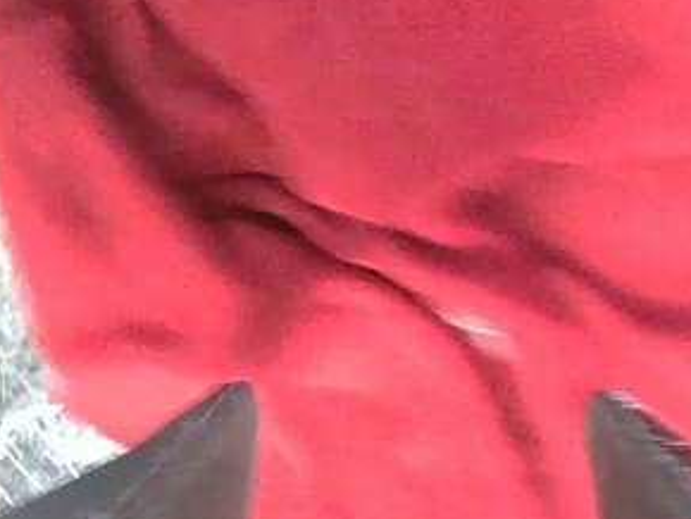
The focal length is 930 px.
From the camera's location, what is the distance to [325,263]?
19.3 centimetres

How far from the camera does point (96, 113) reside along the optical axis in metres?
0.176

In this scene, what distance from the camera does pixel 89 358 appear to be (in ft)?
0.647

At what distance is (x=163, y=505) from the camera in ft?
0.343

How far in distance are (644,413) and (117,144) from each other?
0.107m

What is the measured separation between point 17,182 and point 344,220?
0.062 m

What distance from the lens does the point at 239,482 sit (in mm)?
144

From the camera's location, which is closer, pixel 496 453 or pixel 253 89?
pixel 253 89

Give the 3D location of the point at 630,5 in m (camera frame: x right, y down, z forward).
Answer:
(0.053, -0.047, 0.171)

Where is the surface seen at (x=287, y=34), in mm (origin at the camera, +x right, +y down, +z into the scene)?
(-10, -41, 171)

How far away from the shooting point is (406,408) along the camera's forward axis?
0.212 m

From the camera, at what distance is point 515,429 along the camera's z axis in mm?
216

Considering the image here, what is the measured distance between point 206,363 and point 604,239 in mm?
88

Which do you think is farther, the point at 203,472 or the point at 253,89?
the point at 253,89

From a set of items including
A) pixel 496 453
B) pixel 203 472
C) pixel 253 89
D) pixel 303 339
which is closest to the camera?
pixel 203 472

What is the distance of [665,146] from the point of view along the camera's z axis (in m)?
0.181

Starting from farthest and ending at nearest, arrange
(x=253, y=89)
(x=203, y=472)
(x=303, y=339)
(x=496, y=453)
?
(x=496, y=453)
(x=303, y=339)
(x=253, y=89)
(x=203, y=472)

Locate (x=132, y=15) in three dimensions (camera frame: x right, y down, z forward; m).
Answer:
(-0.037, -0.043, 0.171)

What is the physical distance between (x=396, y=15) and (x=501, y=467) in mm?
110

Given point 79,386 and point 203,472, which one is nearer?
point 203,472

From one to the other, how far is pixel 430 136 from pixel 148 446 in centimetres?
8.7

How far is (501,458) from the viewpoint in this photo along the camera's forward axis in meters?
0.219

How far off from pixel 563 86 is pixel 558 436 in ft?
0.283
